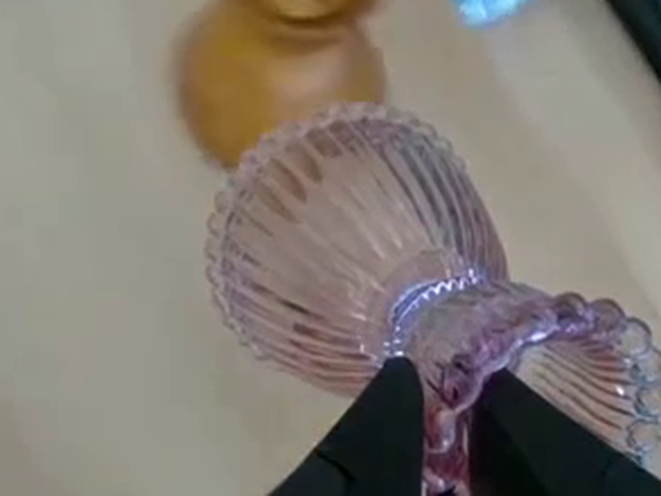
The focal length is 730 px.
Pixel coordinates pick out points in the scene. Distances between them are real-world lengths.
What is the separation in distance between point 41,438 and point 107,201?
76mm

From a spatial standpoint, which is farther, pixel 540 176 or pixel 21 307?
pixel 540 176

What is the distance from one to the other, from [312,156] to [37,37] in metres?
0.134

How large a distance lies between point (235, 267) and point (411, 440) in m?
0.089

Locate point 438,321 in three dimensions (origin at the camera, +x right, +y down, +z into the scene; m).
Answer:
(0.018, 0.012, 0.119)

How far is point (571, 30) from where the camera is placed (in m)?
0.421

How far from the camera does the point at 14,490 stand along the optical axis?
363mm

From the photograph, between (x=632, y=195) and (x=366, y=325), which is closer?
(x=366, y=325)

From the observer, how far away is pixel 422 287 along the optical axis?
134 millimetres

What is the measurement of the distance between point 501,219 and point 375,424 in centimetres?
18.4

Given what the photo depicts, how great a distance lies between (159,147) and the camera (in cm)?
24.4

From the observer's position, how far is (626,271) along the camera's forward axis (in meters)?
0.258

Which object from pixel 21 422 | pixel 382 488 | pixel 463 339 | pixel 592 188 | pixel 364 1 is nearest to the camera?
pixel 382 488

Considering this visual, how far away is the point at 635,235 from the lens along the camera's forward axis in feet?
1.350

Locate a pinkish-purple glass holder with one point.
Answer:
[384, 296]

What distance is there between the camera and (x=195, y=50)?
0.810ft

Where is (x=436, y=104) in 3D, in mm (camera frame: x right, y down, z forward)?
(38, -50, 256)

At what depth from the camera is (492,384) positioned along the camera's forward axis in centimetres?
9.5
